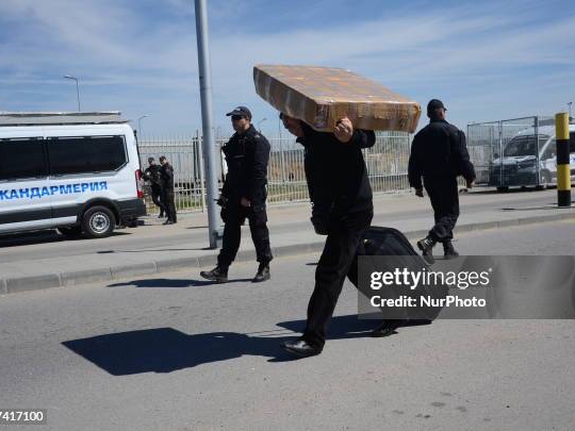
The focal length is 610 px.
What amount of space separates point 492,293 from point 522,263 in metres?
1.67

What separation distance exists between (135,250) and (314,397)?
6703 mm

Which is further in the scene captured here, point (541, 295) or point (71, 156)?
point (71, 156)

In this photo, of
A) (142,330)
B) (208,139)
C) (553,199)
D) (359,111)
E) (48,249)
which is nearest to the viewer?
(359,111)

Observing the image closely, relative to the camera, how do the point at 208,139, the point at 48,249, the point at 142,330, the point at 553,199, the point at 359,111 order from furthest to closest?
the point at 553,199, the point at 48,249, the point at 208,139, the point at 142,330, the point at 359,111

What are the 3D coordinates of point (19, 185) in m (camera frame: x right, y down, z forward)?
(-5.37, -0.60, 12.24)

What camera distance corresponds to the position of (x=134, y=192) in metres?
13.4

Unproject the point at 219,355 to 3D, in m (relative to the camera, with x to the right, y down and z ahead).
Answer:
(-0.48, 1.00, 4.33)

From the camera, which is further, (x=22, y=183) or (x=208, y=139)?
(x=22, y=183)

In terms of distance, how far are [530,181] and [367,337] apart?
19.5 meters

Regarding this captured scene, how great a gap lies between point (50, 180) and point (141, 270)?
5.65m

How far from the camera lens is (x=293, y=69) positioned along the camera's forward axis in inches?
176

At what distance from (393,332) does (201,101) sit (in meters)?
5.66

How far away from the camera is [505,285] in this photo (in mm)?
5983

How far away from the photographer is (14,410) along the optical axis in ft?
11.6

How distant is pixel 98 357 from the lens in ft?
14.6

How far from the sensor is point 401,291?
4636mm

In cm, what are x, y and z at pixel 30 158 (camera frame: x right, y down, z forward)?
(-520, -116, 1235)

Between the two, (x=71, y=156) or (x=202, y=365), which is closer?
(x=202, y=365)

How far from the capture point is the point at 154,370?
4073 millimetres

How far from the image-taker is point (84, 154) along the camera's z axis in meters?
12.8

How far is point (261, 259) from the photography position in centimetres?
682

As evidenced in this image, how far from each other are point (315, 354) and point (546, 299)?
2.41 m
